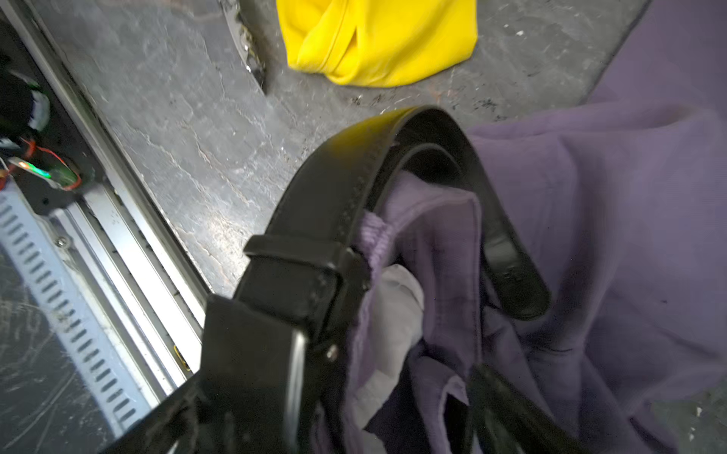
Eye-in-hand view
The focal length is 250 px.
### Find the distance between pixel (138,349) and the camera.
About 0.244m.

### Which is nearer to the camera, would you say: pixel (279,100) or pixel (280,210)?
Pixel (280,210).

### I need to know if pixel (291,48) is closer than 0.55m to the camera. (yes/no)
Yes.

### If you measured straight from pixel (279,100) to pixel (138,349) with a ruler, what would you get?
About 0.267m.

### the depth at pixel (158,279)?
About 0.251m.

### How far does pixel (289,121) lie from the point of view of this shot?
About 0.262m.

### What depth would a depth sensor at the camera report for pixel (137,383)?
About 0.242m.

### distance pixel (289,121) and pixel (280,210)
About 0.213m.

